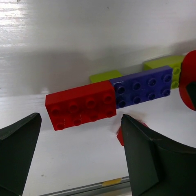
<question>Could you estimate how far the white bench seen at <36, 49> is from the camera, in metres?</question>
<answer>0.147 m</answer>
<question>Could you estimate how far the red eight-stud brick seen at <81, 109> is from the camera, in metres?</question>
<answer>0.145 m</answer>
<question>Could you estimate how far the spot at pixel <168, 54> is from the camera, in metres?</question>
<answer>0.194 m</answer>
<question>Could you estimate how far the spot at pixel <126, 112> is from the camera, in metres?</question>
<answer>0.215 m</answer>
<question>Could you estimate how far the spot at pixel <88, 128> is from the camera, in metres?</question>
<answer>0.209 m</answer>
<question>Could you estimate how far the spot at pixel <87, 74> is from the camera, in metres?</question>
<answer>0.175 m</answer>
